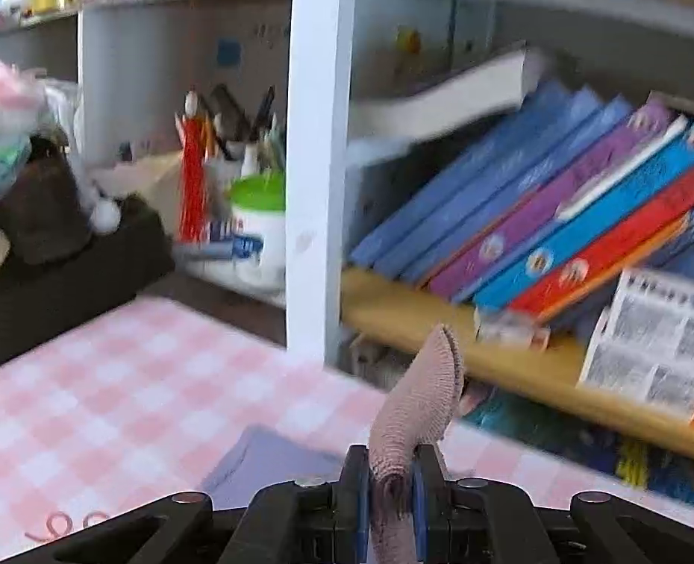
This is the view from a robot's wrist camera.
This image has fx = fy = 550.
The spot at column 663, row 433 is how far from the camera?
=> 319 mm
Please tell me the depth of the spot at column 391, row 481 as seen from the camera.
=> 131 mm
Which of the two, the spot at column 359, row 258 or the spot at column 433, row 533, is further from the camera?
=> the spot at column 359, row 258
